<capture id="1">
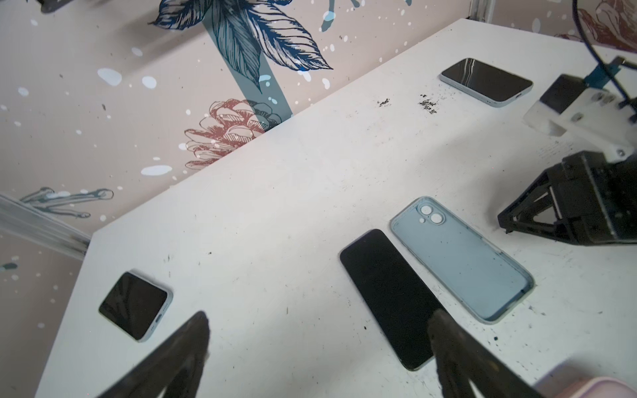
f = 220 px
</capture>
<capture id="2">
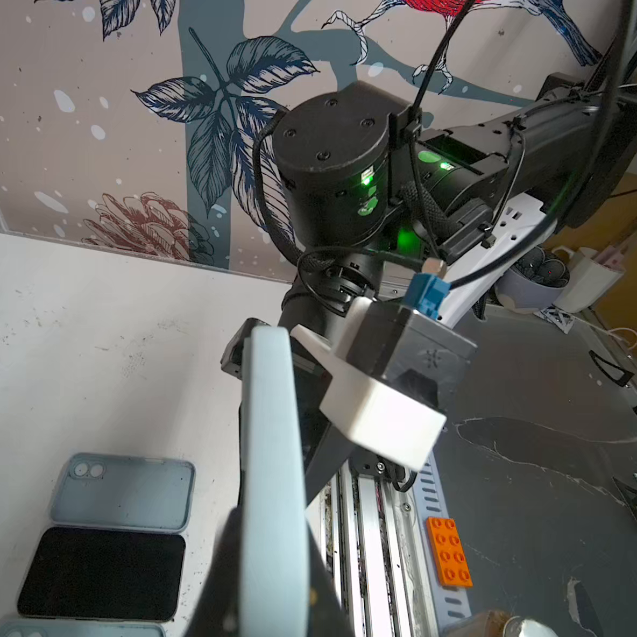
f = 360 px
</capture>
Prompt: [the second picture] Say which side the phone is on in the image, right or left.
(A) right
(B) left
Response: (B)

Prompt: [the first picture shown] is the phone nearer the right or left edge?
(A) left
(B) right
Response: (B)

